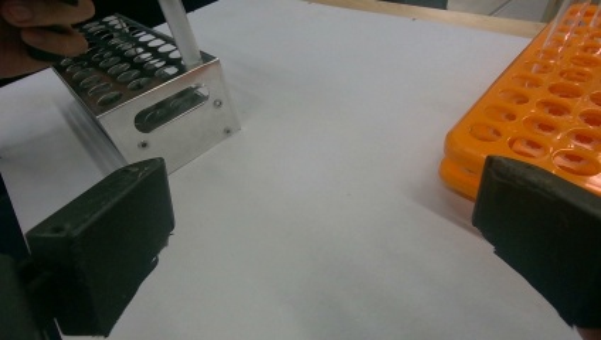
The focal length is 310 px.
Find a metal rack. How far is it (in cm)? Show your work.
Position in the image: (152, 88)
Endpoints: (93, 120), (201, 51)
Size in pixels = sqrt((201 - 93)^2 + (120 - 51)^2) = 128 px
Physical size ≈ 9.6 cm
Depth = focal length * physical size / size in pixels = 310 * 9.6 / 128 = 23.2 cm
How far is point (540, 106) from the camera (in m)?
0.194
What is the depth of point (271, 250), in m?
0.202
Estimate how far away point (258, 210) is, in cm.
22.7
